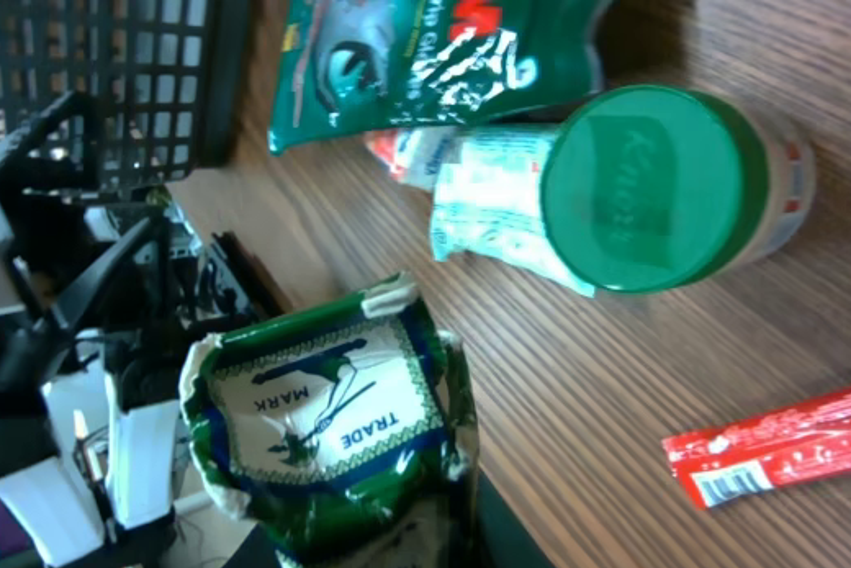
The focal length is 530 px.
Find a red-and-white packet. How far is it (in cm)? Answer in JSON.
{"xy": [850, 431], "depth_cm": 19.1}
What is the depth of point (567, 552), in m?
0.309
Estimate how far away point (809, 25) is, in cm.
19.1
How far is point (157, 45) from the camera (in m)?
0.463
